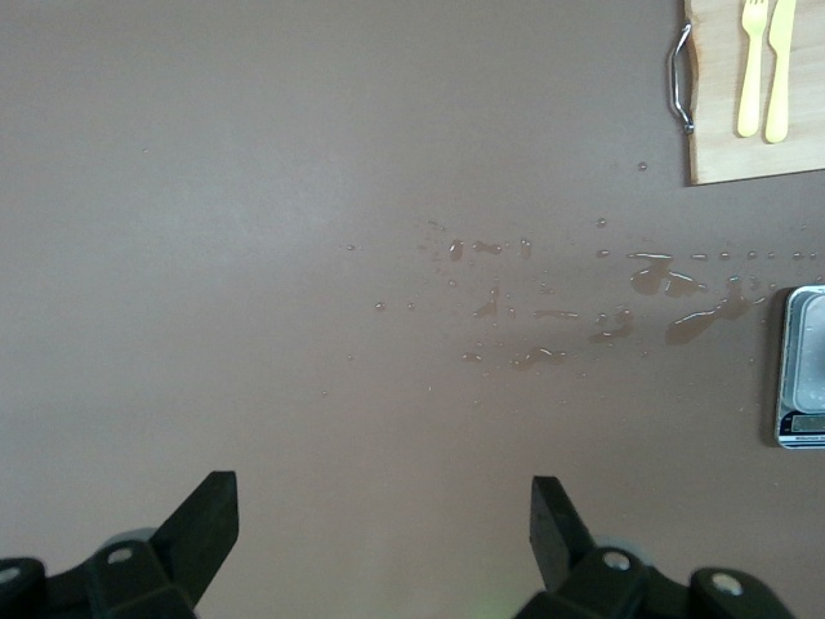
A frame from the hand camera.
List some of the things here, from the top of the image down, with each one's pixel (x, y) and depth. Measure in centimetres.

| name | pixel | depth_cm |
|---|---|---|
| yellow fork | [754, 18] | 53.3 |
| wooden cutting board | [718, 40] | 54.0 |
| yellow knife | [783, 94] | 54.3 |
| water spill | [455, 250] | 59.9 |
| water spill | [646, 281] | 60.2 |
| water spill | [735, 304] | 60.5 |
| water spill | [489, 308] | 61.1 |
| water spill | [624, 319] | 61.0 |
| water spill | [535, 355] | 62.0 |

